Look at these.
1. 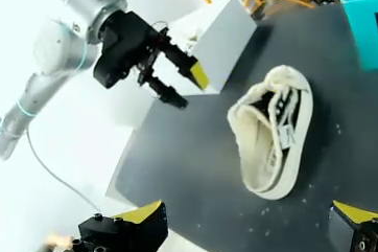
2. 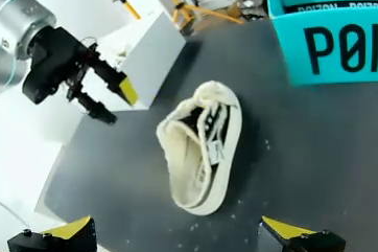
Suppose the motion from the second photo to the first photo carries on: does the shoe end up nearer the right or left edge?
right
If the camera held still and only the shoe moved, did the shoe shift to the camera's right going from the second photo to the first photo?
yes
